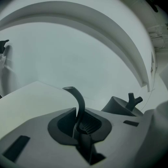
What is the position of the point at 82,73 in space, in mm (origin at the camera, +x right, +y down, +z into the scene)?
(-12, -90, 428)

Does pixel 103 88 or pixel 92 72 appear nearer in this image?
pixel 92 72

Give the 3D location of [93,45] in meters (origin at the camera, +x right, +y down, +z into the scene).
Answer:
(0.097, -0.341, 0.377)

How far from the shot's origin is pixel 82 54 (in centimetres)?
38.0

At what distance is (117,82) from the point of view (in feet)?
1.835

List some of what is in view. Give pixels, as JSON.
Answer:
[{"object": "thin curved spout", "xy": [78, 99]}]

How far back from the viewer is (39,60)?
0.998 ft

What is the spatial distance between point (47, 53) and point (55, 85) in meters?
0.292

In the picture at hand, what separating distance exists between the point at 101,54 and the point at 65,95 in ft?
1.609

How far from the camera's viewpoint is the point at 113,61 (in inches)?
18.33

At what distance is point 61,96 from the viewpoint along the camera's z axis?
340mm

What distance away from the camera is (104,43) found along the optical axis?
38.9 cm

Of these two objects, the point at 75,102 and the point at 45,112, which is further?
the point at 75,102

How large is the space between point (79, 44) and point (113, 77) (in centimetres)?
47.4

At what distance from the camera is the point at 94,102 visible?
1.656 feet

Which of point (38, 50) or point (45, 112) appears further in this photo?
point (38, 50)

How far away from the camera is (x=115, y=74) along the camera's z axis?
1.694ft

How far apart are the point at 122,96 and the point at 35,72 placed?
112.4 centimetres
